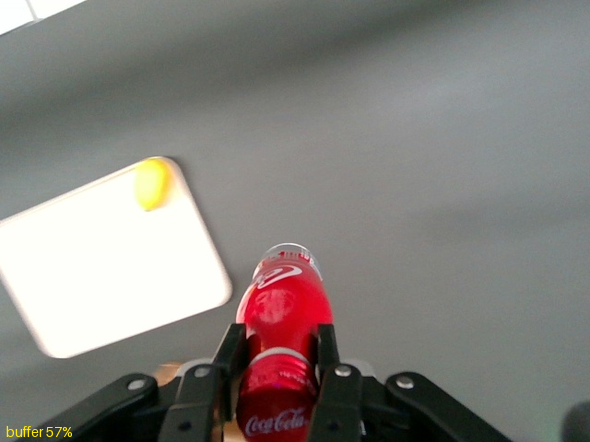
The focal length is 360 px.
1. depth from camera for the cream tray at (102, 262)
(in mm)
598 millimetres
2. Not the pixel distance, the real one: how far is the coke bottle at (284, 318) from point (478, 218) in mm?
487 millimetres
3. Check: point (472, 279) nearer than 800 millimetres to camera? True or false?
True
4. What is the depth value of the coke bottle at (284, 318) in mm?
147 millimetres
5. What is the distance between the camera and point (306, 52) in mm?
510 millimetres
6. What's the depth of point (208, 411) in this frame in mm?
89 millimetres
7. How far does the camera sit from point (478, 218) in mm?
542 millimetres
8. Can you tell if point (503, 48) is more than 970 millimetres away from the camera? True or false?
False
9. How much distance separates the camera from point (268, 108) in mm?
529 millimetres
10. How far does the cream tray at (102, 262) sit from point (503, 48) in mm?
702 millimetres
